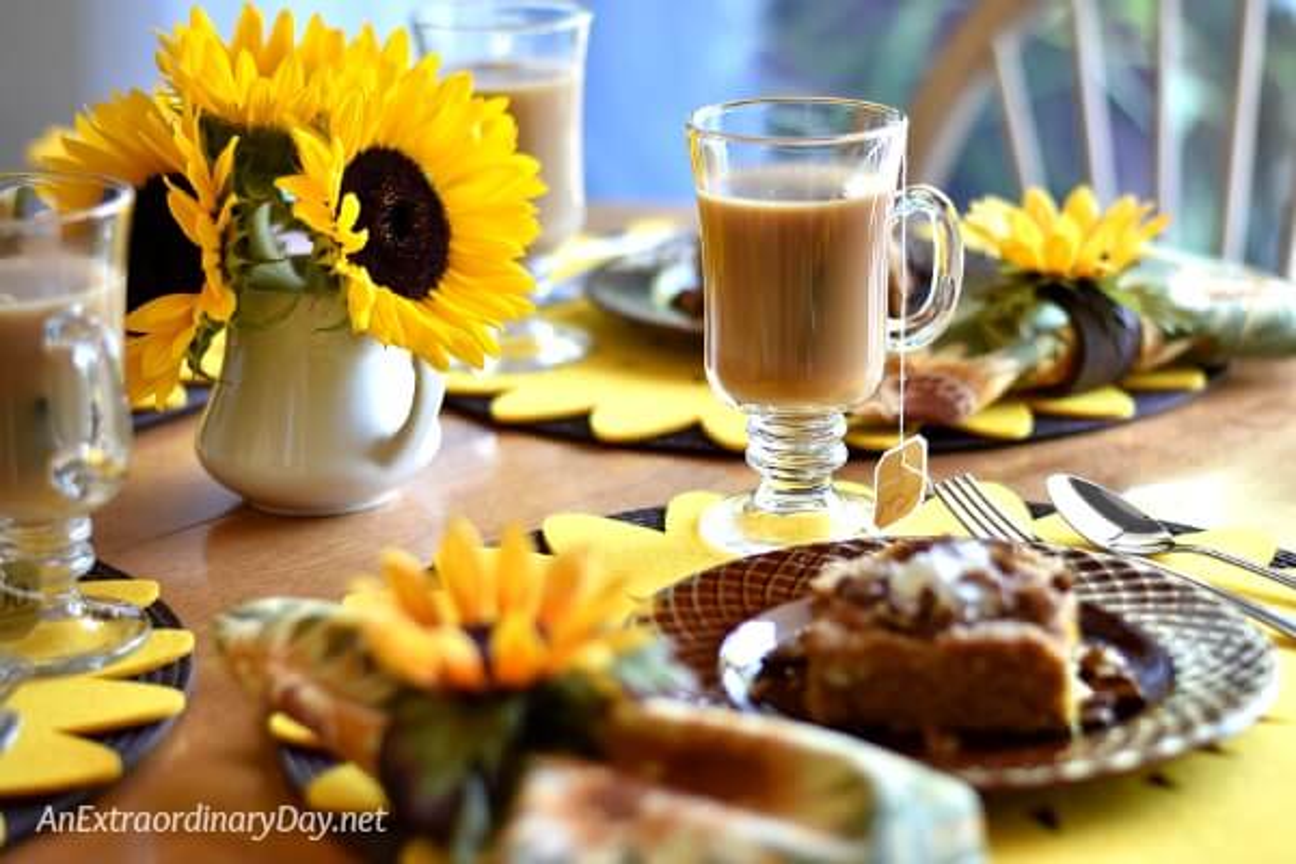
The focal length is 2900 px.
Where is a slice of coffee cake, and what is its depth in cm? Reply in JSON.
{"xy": [945, 640], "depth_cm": 88.6}
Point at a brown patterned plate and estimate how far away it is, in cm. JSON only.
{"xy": [1104, 584], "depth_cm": 97.8}
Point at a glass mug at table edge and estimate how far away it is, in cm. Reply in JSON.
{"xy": [804, 297], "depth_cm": 108.5}
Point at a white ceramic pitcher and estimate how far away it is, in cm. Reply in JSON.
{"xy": [316, 411], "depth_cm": 110.6}
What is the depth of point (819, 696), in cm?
90.1
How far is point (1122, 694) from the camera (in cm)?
90.7
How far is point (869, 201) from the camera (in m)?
1.082
